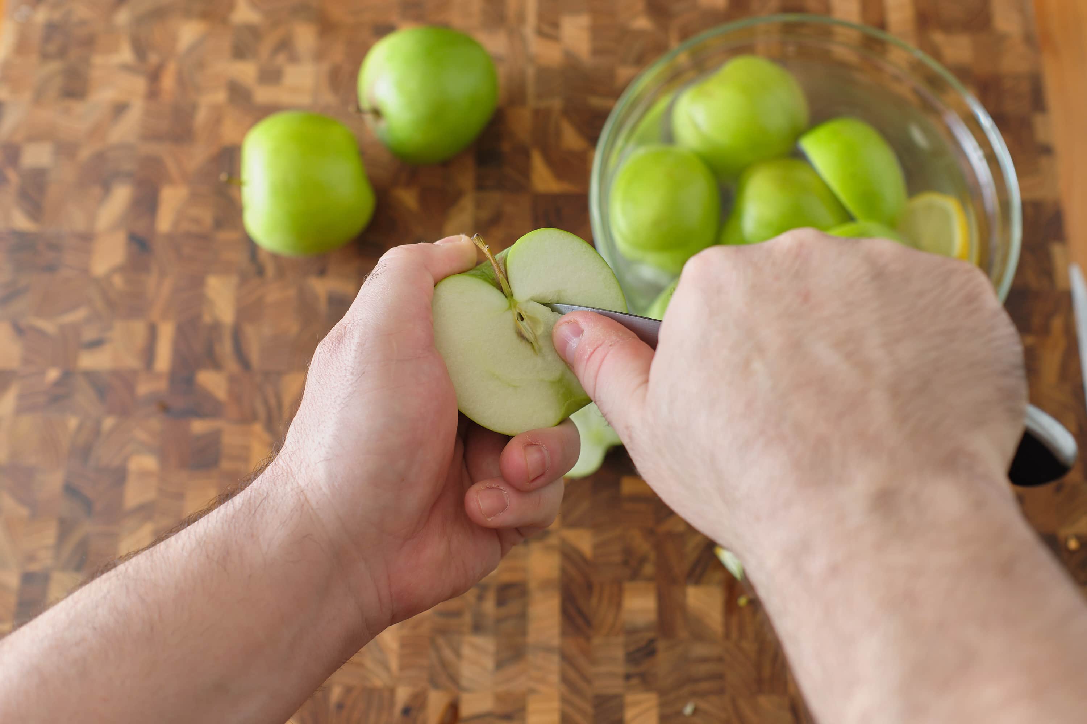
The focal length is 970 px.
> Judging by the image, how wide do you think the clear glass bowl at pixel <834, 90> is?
21 centimeters
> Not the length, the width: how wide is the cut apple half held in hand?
7 centimeters
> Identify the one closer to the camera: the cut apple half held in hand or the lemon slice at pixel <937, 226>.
the cut apple half held in hand
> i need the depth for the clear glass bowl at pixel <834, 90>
52 centimeters
